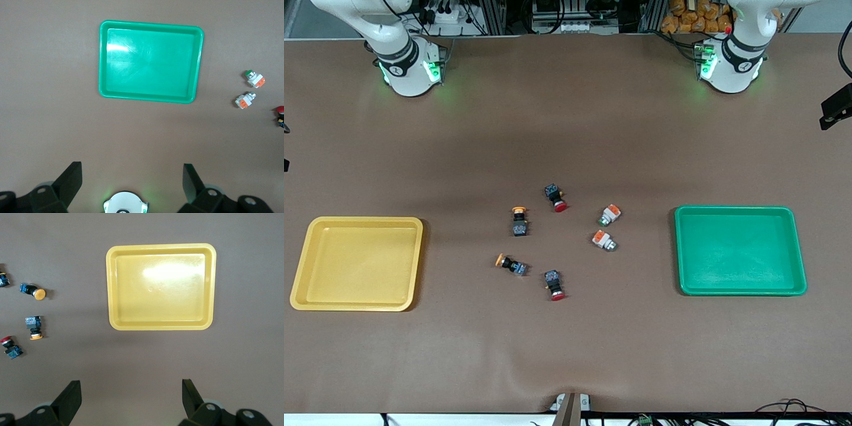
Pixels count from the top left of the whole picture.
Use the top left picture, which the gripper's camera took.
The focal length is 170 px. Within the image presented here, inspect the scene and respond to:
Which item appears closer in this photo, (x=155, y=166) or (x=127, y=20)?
(x=127, y=20)

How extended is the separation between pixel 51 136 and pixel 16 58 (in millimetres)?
307

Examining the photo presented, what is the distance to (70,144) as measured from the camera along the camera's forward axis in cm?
68.3

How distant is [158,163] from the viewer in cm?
69.6

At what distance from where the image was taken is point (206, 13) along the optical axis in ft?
1.823

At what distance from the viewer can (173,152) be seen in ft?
2.238

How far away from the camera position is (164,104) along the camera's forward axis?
2.079ft

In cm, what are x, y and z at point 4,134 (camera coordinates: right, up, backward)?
(-55.1, -10.2, -67.5)

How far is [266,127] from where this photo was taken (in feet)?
2.136

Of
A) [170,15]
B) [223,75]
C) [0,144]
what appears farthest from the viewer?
[0,144]

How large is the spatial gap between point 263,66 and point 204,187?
642 millimetres

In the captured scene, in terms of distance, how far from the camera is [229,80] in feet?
1.998

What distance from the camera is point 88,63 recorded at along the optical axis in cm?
60.2

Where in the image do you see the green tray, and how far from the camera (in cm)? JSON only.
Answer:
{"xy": [151, 62], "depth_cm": 59.8}

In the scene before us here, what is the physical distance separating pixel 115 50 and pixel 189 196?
1.798 ft

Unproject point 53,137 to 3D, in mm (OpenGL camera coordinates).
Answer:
(-354, -116, -676)

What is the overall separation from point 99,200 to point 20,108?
19.67 inches

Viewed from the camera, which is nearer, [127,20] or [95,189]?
[127,20]
